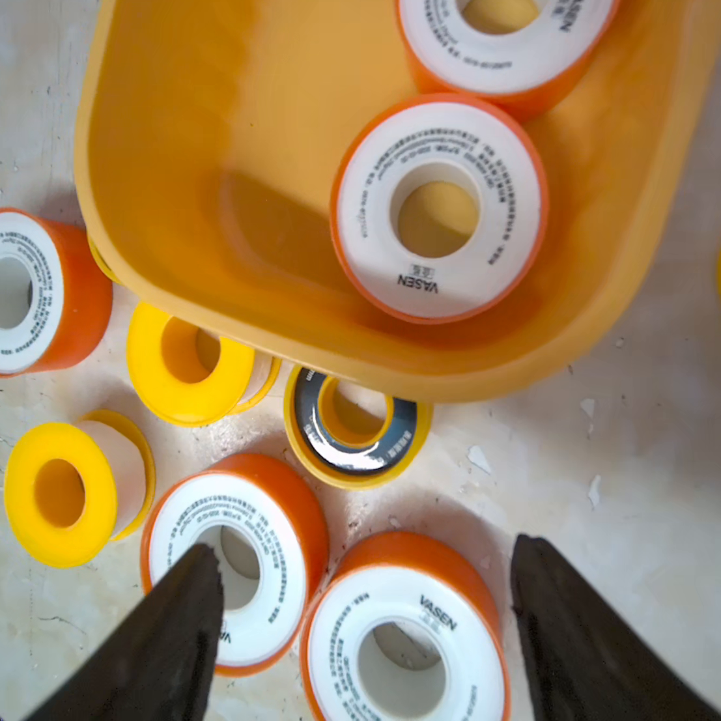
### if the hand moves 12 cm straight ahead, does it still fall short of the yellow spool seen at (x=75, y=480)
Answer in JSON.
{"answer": false}

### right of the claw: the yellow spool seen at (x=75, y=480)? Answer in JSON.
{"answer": false}

